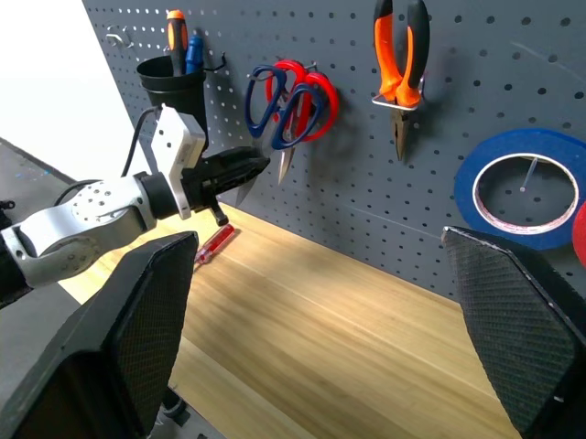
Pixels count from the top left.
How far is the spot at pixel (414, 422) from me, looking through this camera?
Roughly 14.4 inches.
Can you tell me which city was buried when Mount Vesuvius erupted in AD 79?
Pompeii was buried by the eruption, along with nearby Herculaneum.
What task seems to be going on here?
Hanging up or taking down tools
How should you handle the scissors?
Hold the handles and keep the blades closed
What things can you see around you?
I can see a dark pegboard with scissors, orange-and-black pliers, blue tape and a black cup of tools, plus a wooden surface with a red-handled tool and another robot arm.
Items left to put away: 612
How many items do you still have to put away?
There are 612 items left to put away.
